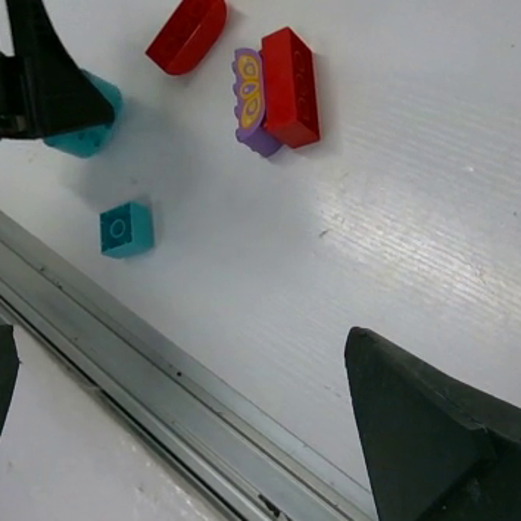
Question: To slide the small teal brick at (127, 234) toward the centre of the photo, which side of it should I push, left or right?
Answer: left

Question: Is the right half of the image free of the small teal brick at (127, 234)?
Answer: yes

